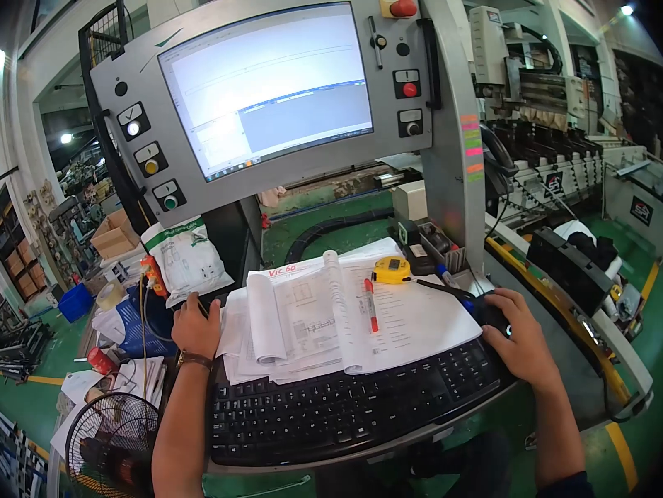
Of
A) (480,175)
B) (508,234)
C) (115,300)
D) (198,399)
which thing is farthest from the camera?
(508,234)

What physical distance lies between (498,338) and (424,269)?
223 millimetres

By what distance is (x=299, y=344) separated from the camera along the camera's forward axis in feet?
1.295

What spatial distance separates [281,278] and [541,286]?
3.788ft

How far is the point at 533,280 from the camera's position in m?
0.945

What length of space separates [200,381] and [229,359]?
0.072 m

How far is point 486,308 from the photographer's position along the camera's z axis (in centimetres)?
36.0

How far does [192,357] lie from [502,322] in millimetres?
530

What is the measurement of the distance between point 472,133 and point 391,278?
33.0 centimetres

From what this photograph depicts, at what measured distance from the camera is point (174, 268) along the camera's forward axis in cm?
64.0

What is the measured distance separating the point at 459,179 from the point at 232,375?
561 mm

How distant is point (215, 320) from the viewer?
0.457 metres

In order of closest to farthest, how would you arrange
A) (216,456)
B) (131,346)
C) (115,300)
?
(216,456), (115,300), (131,346)

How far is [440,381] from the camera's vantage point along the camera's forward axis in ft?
0.976

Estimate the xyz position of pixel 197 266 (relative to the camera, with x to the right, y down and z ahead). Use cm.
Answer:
(-39.5, 5.1, 68.0)

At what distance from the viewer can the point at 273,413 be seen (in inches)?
12.07

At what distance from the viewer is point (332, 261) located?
526 mm

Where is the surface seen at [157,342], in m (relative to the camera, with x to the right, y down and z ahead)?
(-0.722, 0.388, 0.830)

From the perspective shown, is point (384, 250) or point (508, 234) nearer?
point (384, 250)

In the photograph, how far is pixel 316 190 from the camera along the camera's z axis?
3.804m

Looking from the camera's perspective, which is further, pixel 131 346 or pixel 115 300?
pixel 131 346

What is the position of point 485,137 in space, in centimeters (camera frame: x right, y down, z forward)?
(36.2, -25.9, 47.7)

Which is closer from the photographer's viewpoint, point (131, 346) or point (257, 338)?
point (257, 338)
